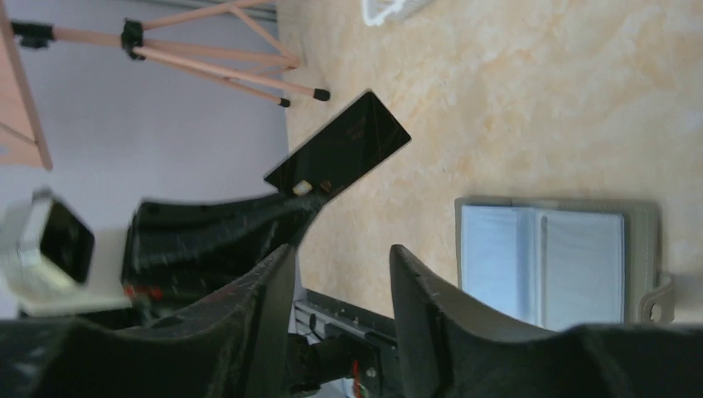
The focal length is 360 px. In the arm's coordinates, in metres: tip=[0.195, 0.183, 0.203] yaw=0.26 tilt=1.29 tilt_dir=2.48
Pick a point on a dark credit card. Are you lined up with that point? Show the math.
Dark credit card: at (340, 154)
Where the gripper would land if it went straight down: (595, 234)
Error right in the image ~ -0.070 m
Error up in the image ~ 0.050 m
Image right, in the arm's axes = (cos(yaw), sin(yaw)) = (cos(0.26), sin(0.26)) = (0.966, 0.257)
Image up, in the arm's axes = (-sin(yaw), cos(yaw)) = (-0.257, 0.966)
Move = error right * image right + error up * image up = -0.070 * (0.966, 0.257) + 0.050 * (-0.257, 0.966) = (-0.080, 0.030) m
Target = tip + move = (0.195, 0.183) + (-0.080, 0.030) = (0.115, 0.213) m
Length of the move = sqrt((-0.080)**2 + 0.030**2) = 0.085 m
Lined up (within 0.02 m)? 0.085 >= 0.02, so no
